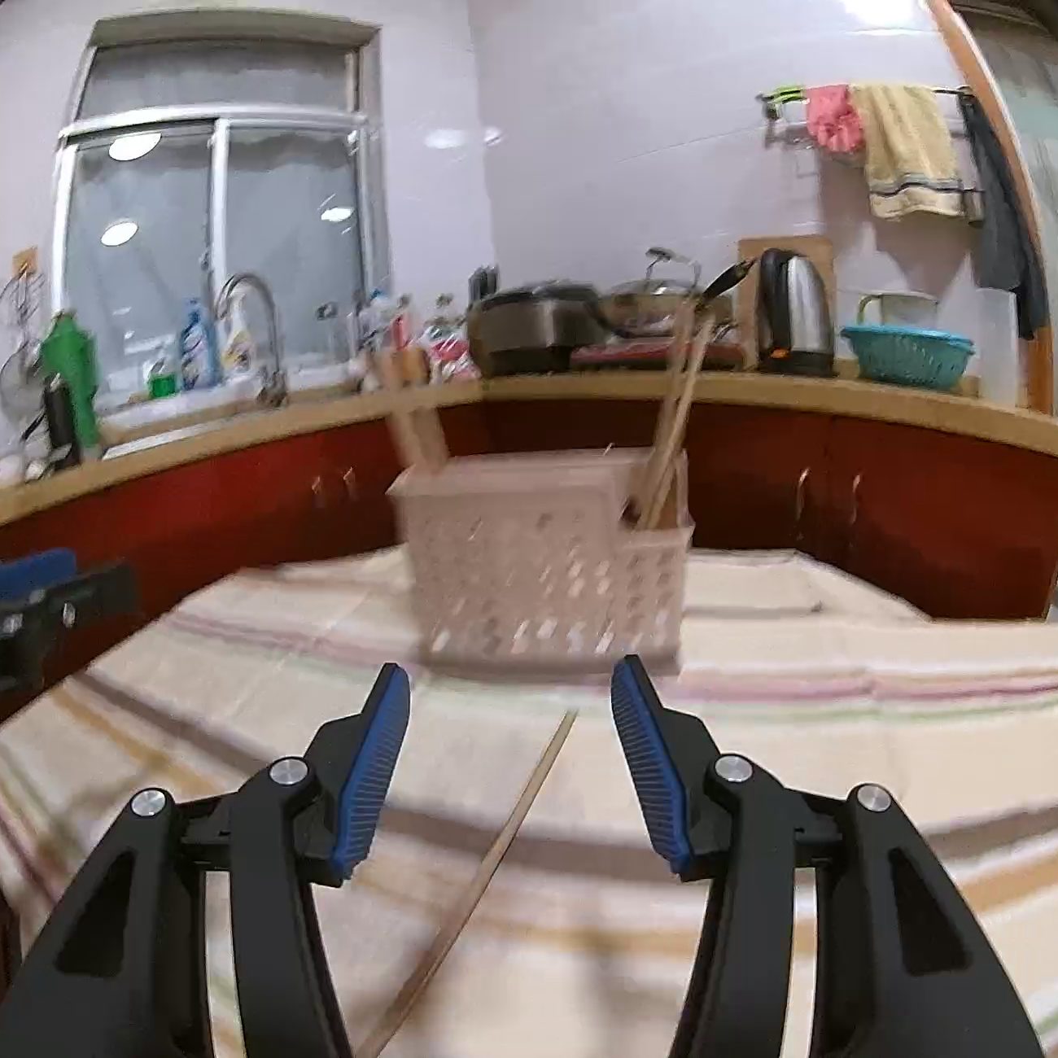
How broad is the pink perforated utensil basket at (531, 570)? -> Approximately 17.6cm.
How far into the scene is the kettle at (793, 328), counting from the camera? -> Approximately 67.0cm.
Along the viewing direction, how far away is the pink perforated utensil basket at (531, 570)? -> Approximately 31.0cm.
